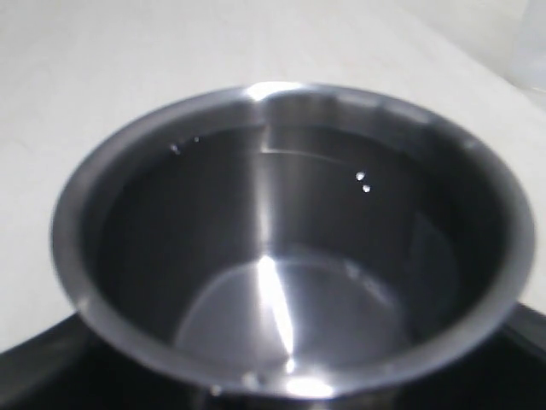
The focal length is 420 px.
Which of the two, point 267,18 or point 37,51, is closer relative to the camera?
point 37,51

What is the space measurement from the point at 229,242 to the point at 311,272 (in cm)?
2.8

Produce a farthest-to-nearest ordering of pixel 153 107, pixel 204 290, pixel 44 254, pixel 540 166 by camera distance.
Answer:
pixel 153 107 > pixel 540 166 > pixel 44 254 > pixel 204 290

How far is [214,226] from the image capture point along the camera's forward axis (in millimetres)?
132

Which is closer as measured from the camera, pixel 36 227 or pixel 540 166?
pixel 36 227

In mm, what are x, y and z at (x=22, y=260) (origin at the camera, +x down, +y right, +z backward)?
(27, -95, -161)

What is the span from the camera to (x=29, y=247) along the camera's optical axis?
16.6 centimetres

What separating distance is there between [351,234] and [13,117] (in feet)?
0.676

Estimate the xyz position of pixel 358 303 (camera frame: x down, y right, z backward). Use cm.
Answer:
(3.5, 2.6, -12.8)

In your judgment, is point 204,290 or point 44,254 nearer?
point 204,290

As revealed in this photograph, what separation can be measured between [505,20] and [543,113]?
165mm

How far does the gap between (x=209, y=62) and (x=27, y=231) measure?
0.171 metres

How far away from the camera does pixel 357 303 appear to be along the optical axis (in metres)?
0.128

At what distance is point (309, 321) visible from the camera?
0.413 ft

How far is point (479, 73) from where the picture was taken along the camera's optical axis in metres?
0.291

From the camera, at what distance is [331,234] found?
13.6 centimetres

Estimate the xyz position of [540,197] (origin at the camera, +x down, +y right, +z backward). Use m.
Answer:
(0.004, 0.122, -0.194)

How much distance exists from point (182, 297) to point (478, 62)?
0.910 feet

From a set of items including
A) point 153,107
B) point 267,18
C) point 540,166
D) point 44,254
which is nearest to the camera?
point 44,254

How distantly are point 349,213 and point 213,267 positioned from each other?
0.151 feet

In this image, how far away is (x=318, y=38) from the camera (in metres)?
0.335

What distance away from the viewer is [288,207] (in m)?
0.136

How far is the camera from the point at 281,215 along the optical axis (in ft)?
0.450
